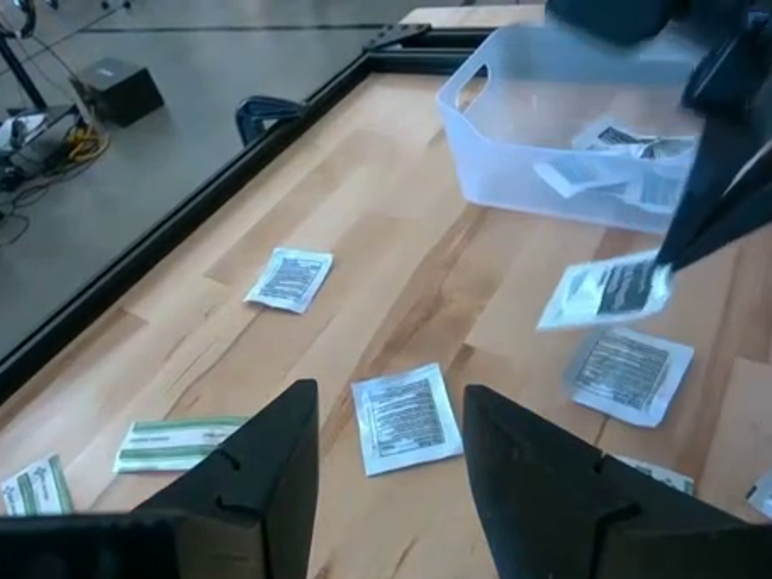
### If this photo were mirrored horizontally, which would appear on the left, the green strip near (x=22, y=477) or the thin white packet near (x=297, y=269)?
The thin white packet

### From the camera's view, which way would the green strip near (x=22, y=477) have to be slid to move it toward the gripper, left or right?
Right

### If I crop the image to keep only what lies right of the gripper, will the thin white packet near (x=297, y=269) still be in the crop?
No

